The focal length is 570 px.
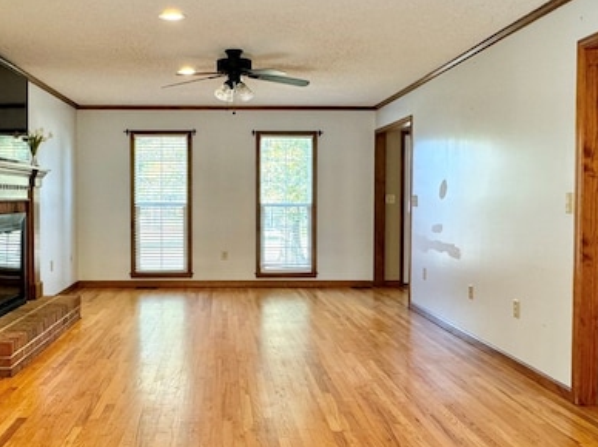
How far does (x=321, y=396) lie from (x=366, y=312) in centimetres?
289

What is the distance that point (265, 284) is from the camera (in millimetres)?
7871

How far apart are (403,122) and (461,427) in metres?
4.37

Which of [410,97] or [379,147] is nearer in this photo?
[410,97]

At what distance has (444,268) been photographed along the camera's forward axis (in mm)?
5675

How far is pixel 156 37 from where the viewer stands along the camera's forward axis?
4213 millimetres

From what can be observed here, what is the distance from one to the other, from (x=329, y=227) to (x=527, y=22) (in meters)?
4.36

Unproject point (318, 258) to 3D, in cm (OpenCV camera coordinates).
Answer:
(25, 48, 802)

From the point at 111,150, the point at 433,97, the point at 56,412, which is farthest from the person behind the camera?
the point at 111,150

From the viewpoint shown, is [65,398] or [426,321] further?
[426,321]

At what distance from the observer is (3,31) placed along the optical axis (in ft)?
12.9

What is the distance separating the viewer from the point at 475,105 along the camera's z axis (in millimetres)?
4918

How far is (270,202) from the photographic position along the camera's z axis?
25.9ft

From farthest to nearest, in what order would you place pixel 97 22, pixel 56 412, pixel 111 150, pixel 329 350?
pixel 111 150
pixel 329 350
pixel 97 22
pixel 56 412

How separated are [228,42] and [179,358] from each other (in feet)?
8.13

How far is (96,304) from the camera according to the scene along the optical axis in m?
6.45

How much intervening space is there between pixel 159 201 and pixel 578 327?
5463 millimetres

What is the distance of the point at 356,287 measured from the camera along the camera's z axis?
26.3 ft

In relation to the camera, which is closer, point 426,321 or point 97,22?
point 97,22

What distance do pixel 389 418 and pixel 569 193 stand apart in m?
1.75

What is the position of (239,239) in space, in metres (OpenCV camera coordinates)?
(-0.83, 0.22, 7.83)

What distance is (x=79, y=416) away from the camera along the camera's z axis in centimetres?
306

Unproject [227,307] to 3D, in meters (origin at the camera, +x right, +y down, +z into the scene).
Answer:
(-0.82, 0.95, 6.40)
